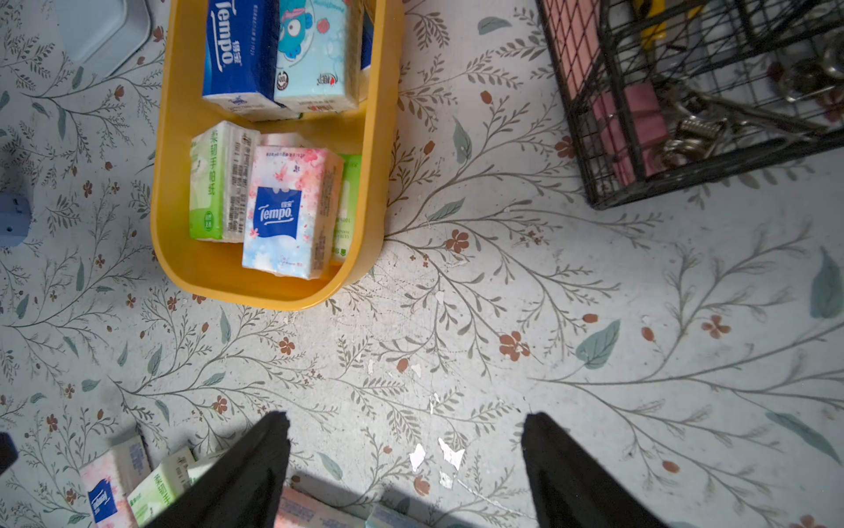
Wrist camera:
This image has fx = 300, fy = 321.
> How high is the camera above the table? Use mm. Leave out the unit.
215
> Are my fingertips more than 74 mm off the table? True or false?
true
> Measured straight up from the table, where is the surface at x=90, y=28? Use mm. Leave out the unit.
29
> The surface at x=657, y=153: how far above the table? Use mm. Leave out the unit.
28
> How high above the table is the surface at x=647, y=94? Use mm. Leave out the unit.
25
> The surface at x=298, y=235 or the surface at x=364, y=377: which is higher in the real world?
surface at x=298, y=235
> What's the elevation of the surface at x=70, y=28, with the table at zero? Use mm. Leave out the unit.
29
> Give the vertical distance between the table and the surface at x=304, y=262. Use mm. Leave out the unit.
62
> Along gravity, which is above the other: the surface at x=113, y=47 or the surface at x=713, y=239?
surface at x=113, y=47
